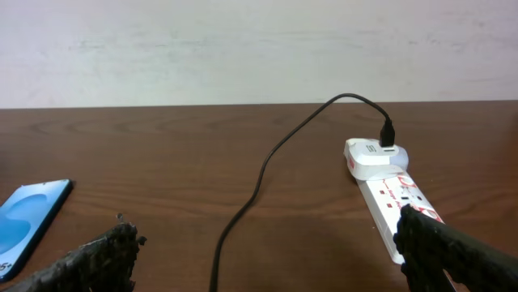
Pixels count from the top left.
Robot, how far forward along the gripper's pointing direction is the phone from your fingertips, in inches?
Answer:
approx. 7.7 inches
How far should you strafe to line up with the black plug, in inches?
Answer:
right 6.4 inches
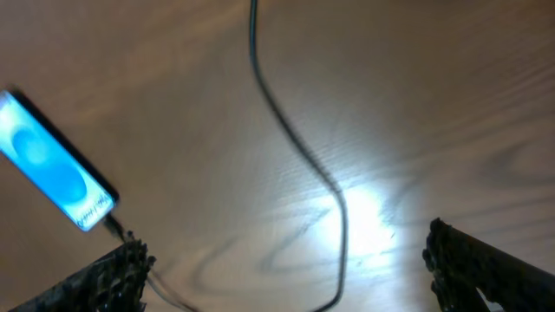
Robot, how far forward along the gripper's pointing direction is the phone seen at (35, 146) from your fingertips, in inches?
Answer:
approx. 8.2 inches
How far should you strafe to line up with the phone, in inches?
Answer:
left 10.4 inches
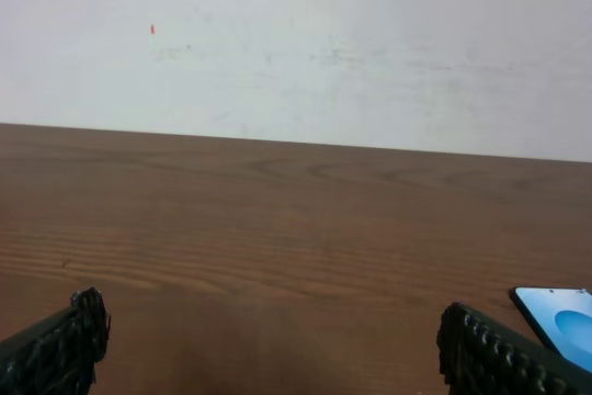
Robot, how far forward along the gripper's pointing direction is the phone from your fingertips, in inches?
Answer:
approx. 5.9 inches
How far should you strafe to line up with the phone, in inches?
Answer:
right 10.1 inches
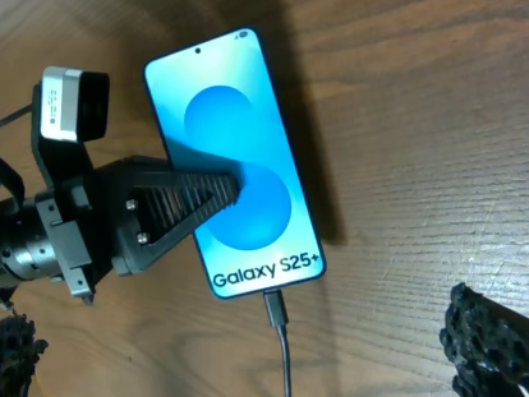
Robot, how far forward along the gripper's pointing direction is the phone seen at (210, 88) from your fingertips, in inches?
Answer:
approx. 6.8 inches
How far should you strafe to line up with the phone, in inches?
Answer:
left 0.3 inches
